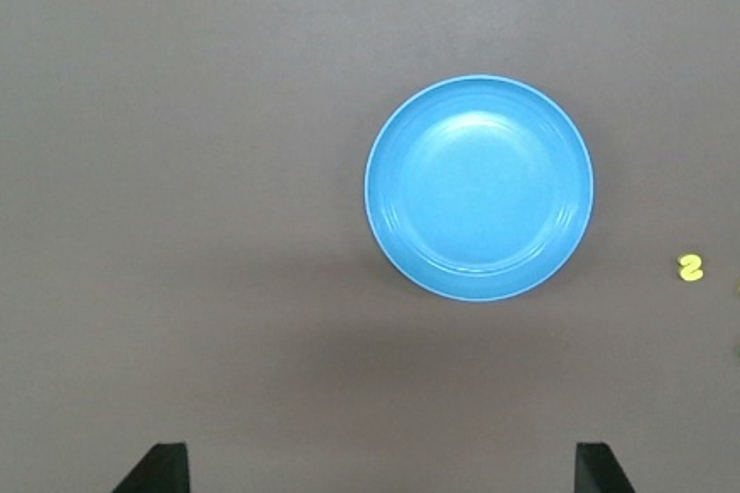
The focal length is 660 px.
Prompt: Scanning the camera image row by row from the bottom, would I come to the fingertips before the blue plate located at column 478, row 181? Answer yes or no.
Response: yes

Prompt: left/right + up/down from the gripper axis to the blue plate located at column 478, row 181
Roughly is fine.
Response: right 2 in and up 2 in

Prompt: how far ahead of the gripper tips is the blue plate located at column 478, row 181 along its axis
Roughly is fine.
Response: about 17 in

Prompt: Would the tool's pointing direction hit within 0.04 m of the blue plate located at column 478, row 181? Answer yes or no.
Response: no

